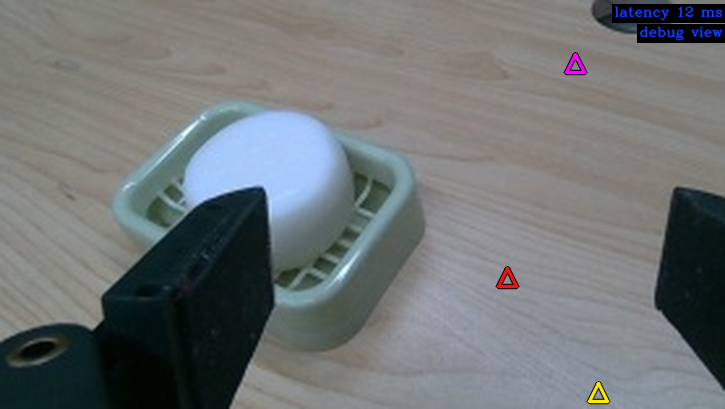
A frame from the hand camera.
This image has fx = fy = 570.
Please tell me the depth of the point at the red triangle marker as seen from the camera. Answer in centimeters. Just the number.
23.4

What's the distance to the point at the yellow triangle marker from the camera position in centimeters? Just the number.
19.7

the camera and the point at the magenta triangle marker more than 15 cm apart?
Yes

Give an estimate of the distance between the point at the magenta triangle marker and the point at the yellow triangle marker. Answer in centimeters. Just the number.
19.0

